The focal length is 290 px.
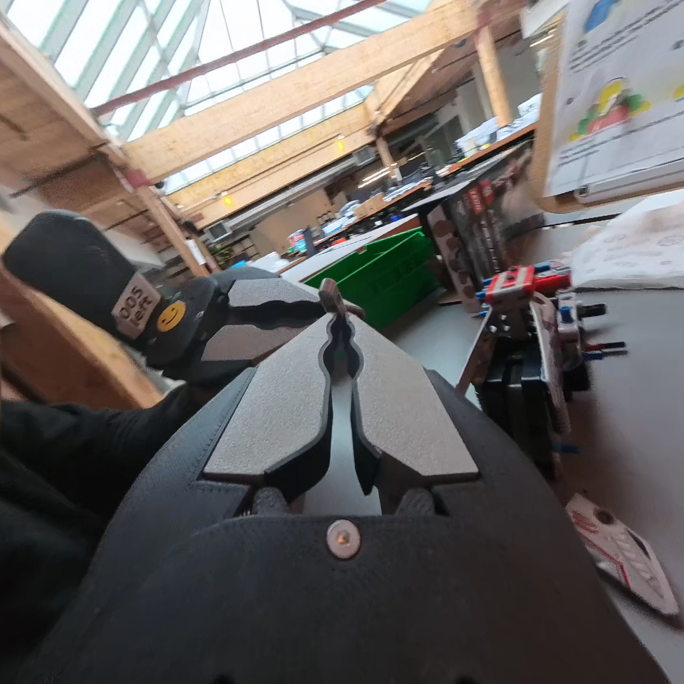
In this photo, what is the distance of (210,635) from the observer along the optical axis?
0.130ft

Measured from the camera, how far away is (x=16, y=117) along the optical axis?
306.6 cm

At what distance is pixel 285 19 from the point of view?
4.742 metres

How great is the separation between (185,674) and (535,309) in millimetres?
185

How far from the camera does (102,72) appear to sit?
154.79 inches

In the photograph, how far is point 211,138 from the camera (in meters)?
4.543

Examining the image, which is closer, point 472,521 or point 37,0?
point 472,521

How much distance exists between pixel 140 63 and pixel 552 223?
6259 mm

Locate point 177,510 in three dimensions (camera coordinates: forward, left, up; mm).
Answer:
(57, 33, -34)

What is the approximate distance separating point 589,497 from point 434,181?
221.20 inches

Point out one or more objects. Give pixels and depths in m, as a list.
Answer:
- white stickered panel (621,555): 0.114 m
- green bin (384,273): 0.436 m

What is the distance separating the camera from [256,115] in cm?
461.3

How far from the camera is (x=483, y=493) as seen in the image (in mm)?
61

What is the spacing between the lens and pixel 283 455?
0.068 metres

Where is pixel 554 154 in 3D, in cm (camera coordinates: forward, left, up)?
(35.6, -26.3, 23.3)

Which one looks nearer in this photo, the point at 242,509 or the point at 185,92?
the point at 242,509

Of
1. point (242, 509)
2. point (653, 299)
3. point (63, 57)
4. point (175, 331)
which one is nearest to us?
point (242, 509)

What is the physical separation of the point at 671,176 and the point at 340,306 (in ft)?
1.127
